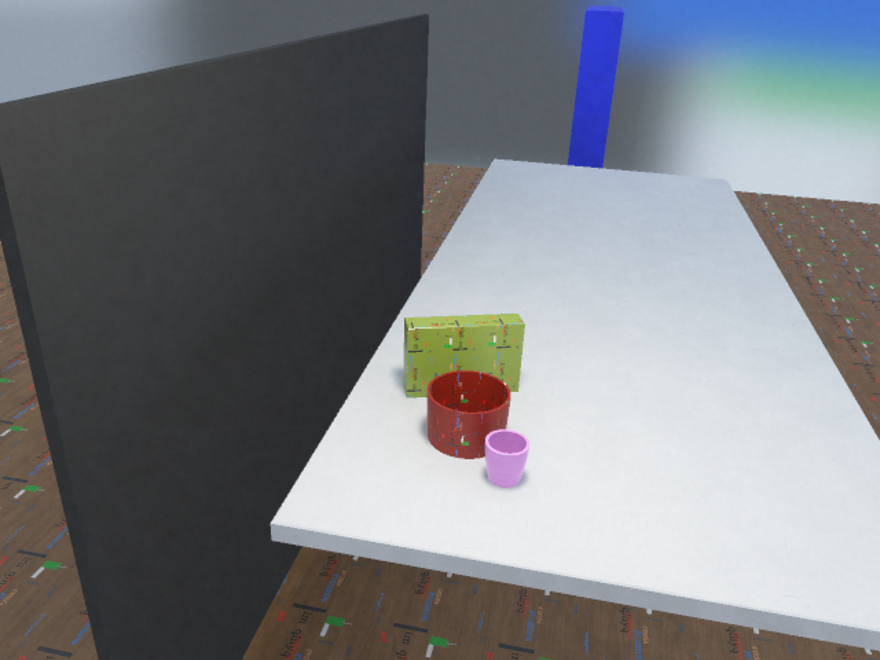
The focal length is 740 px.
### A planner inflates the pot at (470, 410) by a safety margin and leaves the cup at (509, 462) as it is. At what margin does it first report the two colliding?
~1.8 centimetres

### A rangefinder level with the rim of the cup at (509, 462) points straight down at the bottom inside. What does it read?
~5.4 centimetres

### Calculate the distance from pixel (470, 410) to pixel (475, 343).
~10.2 centimetres

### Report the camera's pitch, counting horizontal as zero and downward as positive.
~26°

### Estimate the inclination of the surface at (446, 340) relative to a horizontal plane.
~90°

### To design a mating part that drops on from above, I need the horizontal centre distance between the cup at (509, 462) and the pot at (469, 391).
~10.4 centimetres

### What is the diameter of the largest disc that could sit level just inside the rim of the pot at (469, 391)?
~10.8 centimetres

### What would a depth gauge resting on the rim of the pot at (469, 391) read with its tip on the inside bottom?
~7.1 centimetres

